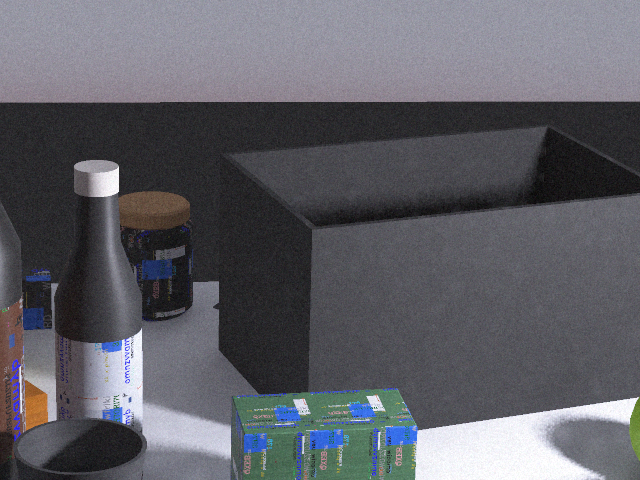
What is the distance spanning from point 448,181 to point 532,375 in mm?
218

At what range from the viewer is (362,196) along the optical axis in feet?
5.227

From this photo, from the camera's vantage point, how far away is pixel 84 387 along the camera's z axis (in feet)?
4.293

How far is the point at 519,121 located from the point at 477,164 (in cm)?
428.3

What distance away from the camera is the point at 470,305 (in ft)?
4.704

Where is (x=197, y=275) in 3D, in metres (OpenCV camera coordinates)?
(-0.288, 0.084, 4.505)

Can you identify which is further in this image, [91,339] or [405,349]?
[405,349]

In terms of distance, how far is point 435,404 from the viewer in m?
1.450

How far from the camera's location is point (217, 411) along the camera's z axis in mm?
1475

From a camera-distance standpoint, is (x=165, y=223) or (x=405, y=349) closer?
(x=405, y=349)

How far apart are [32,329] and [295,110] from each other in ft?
14.214

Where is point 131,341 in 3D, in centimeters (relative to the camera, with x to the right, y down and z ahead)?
(-12.9, 6.9, 131.0)

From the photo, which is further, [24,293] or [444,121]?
[444,121]

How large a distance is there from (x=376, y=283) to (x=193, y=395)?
198 mm

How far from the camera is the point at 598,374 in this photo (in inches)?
59.02

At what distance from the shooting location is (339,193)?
5.197 ft

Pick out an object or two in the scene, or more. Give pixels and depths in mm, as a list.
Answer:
- jar [159, 251]: 1624 mm

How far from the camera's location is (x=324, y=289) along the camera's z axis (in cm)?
138.2
